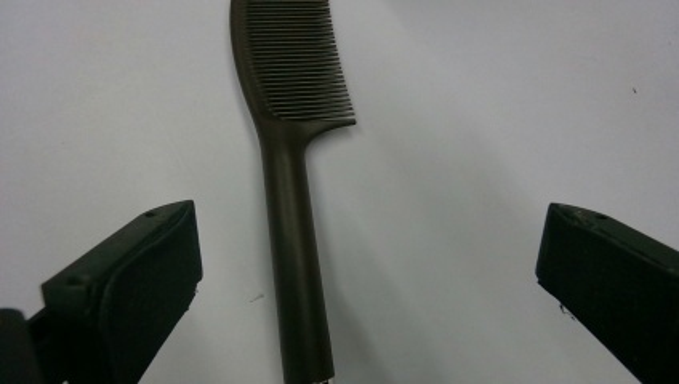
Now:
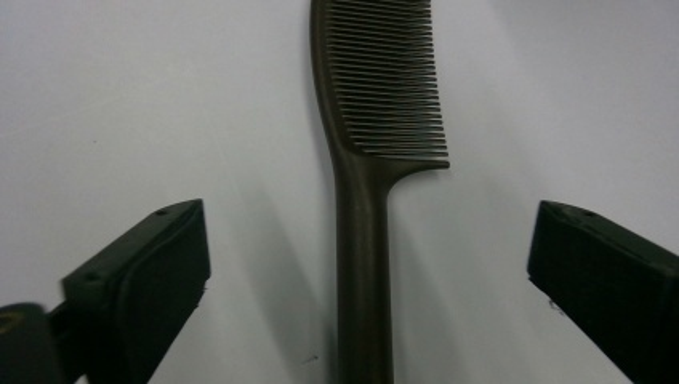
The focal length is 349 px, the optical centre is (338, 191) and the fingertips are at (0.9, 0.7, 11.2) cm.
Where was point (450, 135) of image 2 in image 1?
[357, 98]
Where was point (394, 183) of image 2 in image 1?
[309, 142]
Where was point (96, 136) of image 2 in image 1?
[65, 138]
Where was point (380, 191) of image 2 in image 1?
[297, 150]
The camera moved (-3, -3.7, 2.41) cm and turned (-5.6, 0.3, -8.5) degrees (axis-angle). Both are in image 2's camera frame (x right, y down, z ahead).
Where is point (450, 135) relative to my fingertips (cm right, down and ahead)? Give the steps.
In image 1: (357, 98)
Lens distortion: small
Without the rotation = (357, 98) rotated by (5.6, -0.3, 8.5) degrees = (372, 64)
Parallax in x = 372 − 450 = -78 px
Pixels from centre = 372 − 338 = 34 px
Depth = (focal length × move right − pixels from centre × move ahead) / parallax = (349 × (-3) − 34 × 2.41) / (-78) = (-1047 − 81.94) / (-78) = -1128.94 / (-78) = 14.5 cm
Right of the camera = (x − centre x) × depth / focal length = (450 − 338) × 14.5 / 349 = 4.7 cm
Down from the camera = (y − centre y) × depth / focal length = (135 − 191) × 14.5 / 349 = -2.3 cm
Offset = (right, down, depth) − fingertips = (4.7, -2.3, 14.5) − (0.9, 0.7, 11.2) = (3.8, -3.0, 3.3) cm
Would closing now pinch that exact spot? no
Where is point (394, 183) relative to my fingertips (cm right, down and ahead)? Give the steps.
In image 1: (309, 142)
Lens distortion: small
Without the rotation = (309, 142) rotated by (5.6, -0.3, 8.5) degrees = (317, 103)
Parallax in y = 103 − 183 = -80 px
Pixels from centre = 103 − 191 = -88 px
Depth = (focal length × move down − pixels from centre × move ahead) / parallax = (349 × (-3.7) − (-88) × 2.41) / (-80) = (-1291.3 − (-212.08)) / (-80) = -1079.22 / (-80) = 13.5 cm
Right of the camera = (x − centre x) × depth / focal length = (394 − 338) × 13.5 / 349 = 2.2 cm
Down from the camera = (y − centre y) × depth / focal length = (183 − 191) × 13.5 / 349 = -0.3 cm
Offset = (right, down, depth) − fingertips = (2.2, -0.3, 13.5) − (0.9, 0.7, 11.2) = (1.3, -1.0, 2.3) cm
Would closing now pinch that exact spot? no
